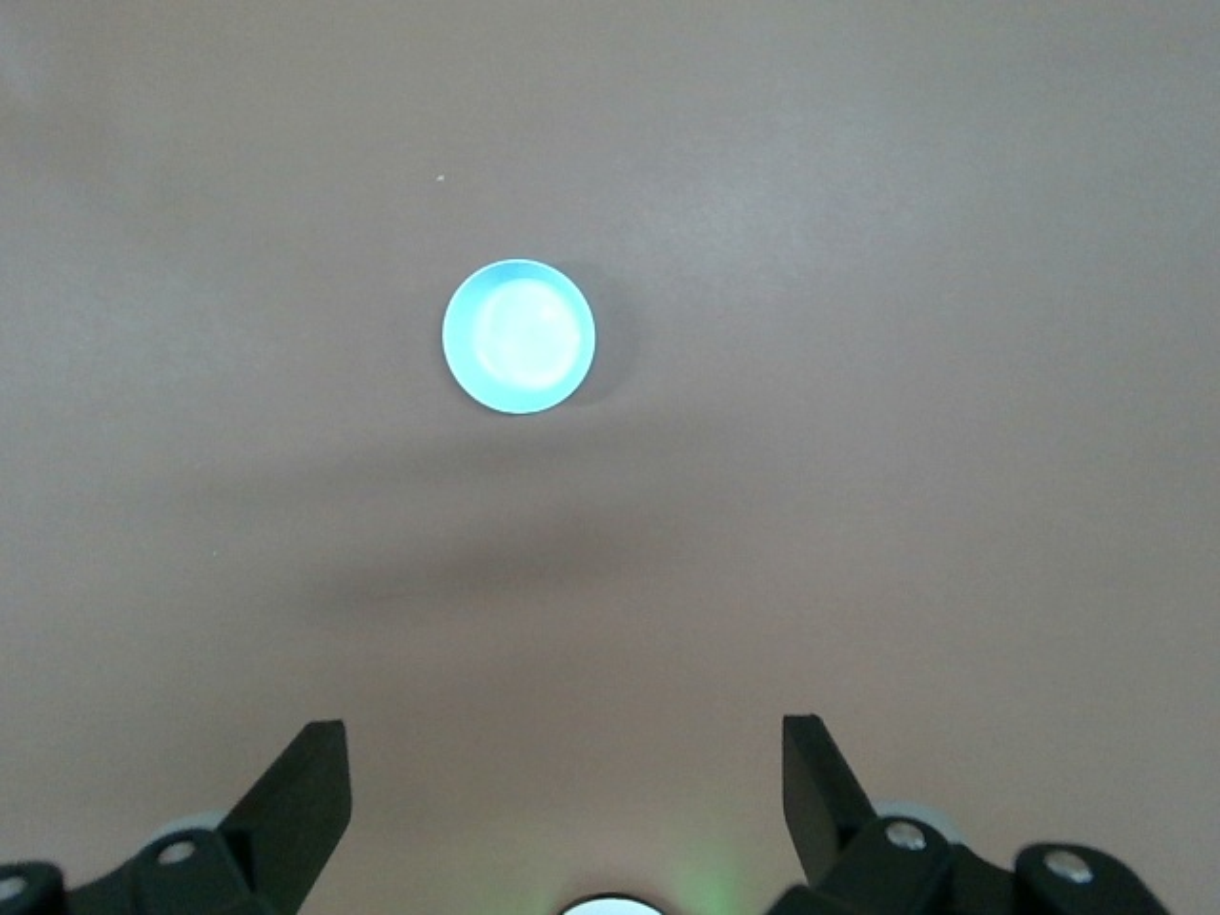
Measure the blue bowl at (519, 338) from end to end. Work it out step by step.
Actual size ≈ 12.0 cm
Opposite edges: (518, 260), (518, 412)
Apparent size = 412 - 260 = 152 px
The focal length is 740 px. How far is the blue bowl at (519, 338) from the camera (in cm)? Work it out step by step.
Distance from the camera = focal length · actual size / apparent size = 740 · 12.0 / 152 = 58.4 cm
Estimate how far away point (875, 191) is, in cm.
57.5
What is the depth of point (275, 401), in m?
0.63
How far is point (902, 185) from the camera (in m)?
0.57
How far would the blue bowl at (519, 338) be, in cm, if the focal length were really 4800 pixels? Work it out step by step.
Distance from the camera = focal length · actual size / apparent size = 4800 · 12.0 / 152 = 378.9 cm
